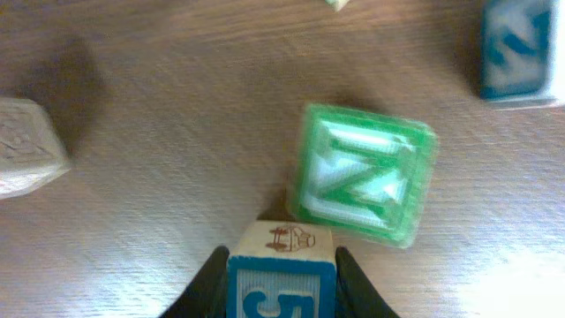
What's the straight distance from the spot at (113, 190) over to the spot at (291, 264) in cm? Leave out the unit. 9.1
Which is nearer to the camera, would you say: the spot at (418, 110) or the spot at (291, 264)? spot at (291, 264)
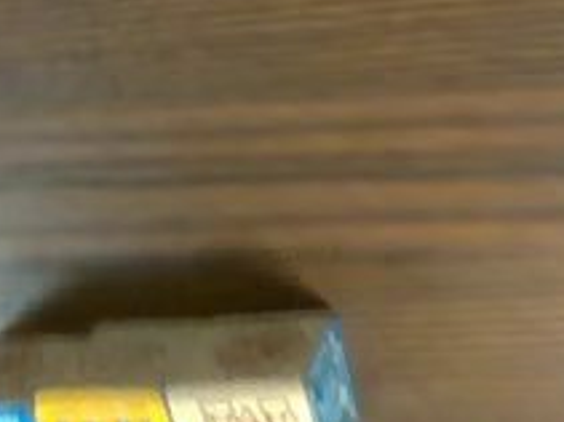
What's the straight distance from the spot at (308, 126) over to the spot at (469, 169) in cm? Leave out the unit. 3.4
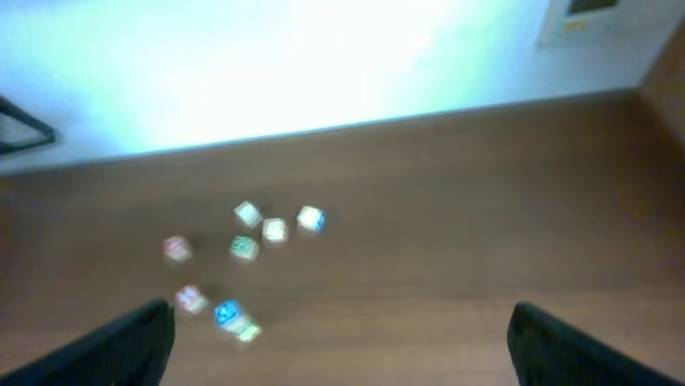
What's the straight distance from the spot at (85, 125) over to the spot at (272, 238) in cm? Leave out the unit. 54.5
